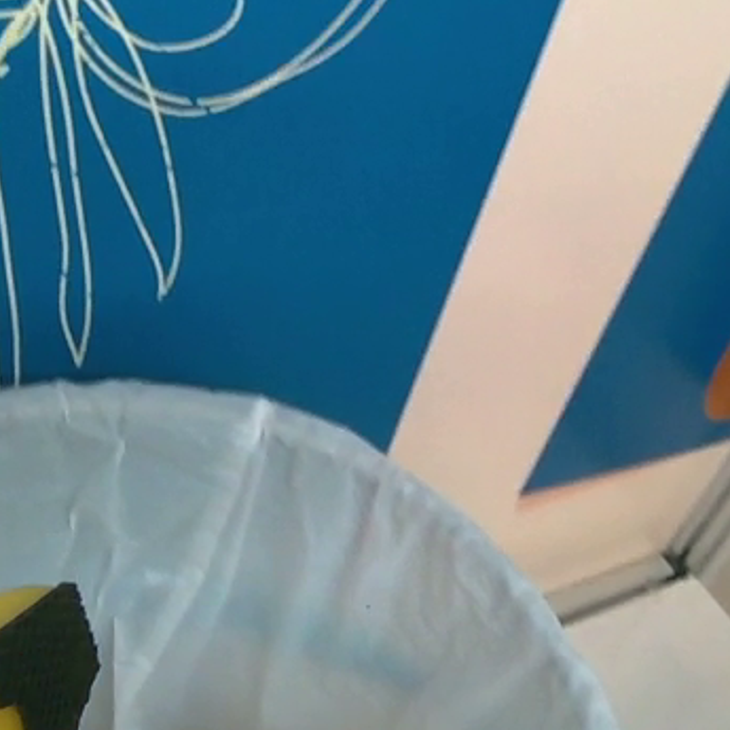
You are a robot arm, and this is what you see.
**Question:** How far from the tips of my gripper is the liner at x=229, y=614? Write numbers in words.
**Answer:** Twenty-seven centimetres

